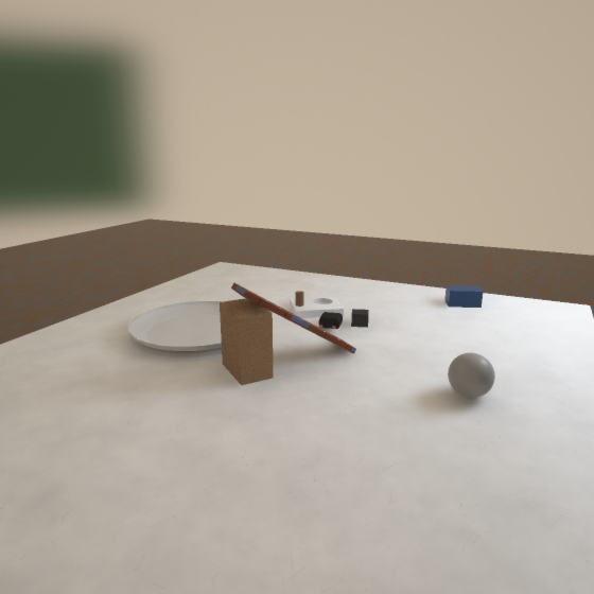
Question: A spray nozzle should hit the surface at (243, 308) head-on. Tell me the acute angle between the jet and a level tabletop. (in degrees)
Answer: 90

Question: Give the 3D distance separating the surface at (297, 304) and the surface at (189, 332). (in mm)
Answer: 211

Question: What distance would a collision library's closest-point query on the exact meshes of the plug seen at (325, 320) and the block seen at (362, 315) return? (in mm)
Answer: 16

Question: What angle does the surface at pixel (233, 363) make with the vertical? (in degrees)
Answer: 0

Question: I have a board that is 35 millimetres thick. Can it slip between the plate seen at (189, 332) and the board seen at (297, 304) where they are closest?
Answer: Yes

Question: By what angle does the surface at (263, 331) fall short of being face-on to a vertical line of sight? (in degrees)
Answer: 90

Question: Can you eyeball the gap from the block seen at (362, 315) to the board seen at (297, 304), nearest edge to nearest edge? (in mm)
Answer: 32

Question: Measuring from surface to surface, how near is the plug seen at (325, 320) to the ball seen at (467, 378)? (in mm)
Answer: 240

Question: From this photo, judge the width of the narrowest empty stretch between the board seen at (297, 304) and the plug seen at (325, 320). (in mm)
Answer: 25

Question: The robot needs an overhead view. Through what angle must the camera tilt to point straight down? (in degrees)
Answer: 73

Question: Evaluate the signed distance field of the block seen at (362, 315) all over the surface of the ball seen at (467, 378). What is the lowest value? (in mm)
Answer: 233

